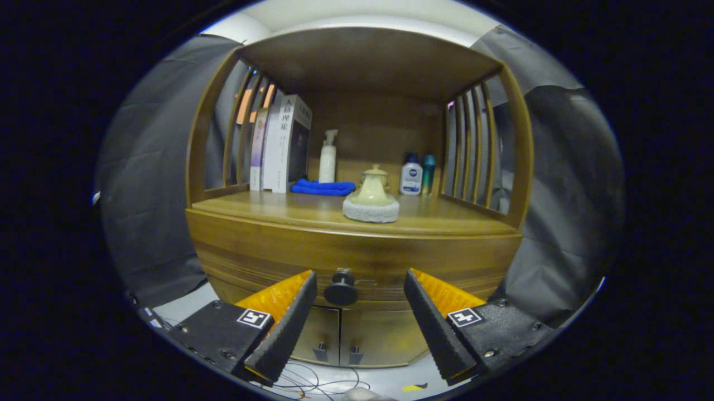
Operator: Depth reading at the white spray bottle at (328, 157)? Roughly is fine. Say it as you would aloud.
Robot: Four hundred seventy-five millimetres.
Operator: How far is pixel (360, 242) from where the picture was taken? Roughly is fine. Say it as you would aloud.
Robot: One hundred ninety-one millimetres.
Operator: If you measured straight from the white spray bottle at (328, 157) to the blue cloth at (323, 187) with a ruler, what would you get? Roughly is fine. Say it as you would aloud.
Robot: One hundred thirty-four millimetres.
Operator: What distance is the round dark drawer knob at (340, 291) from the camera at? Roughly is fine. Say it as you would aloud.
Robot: One hundred sixty-one millimetres.
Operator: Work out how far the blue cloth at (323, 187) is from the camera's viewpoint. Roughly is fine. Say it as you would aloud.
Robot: Three hundred ninety-three millimetres.
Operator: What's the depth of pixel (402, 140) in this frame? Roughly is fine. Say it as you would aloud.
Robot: Five hundred four millimetres.
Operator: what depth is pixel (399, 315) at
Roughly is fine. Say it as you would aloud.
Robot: Two hundred seventeen millimetres.
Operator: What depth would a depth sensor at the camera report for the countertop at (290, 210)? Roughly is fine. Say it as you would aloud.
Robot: Two hundred thirty-six millimetres.
